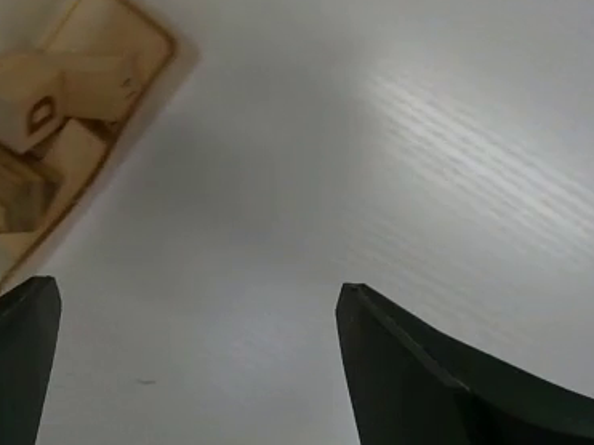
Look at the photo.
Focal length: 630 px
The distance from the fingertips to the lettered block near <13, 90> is 0.156 m.
